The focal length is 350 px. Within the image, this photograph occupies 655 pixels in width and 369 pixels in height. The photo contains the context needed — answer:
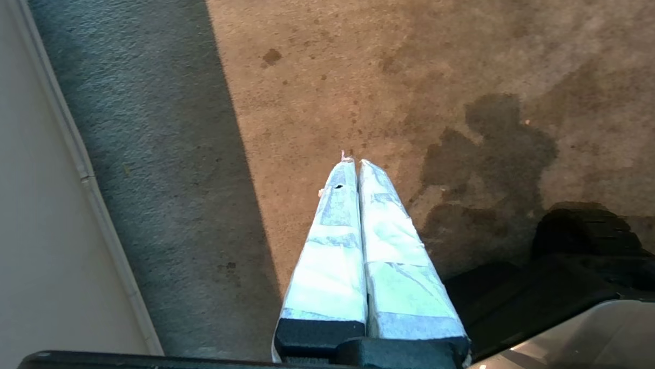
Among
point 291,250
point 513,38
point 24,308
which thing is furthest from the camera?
point 291,250

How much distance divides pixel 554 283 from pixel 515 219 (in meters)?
0.225

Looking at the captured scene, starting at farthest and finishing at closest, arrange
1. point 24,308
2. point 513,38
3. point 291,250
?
point 291,250, point 513,38, point 24,308

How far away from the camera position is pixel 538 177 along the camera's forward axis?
519 millimetres

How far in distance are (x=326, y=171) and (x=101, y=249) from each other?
0.299 meters

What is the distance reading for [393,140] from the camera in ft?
1.671

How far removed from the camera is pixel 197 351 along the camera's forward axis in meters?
0.619

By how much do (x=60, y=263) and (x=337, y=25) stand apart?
1.350 ft

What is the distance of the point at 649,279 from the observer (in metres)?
0.316

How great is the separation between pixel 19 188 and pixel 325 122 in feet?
1.134

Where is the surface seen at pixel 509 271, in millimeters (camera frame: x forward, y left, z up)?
(488, -252, -121)

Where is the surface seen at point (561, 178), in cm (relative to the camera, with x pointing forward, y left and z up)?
(51.8, -34.3, 0.9)

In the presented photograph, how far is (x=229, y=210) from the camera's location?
544 millimetres

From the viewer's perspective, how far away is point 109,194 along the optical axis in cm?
53.9

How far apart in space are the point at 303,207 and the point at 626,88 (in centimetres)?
47.6

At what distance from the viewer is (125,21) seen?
0.472 metres

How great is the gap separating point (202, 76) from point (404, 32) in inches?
11.14

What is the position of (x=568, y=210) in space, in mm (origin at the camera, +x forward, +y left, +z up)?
(479, -327, -35)

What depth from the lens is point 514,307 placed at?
0.342 m

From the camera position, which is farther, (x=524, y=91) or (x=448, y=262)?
(x=448, y=262)

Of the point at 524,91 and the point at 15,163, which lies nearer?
the point at 15,163

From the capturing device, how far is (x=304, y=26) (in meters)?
0.470
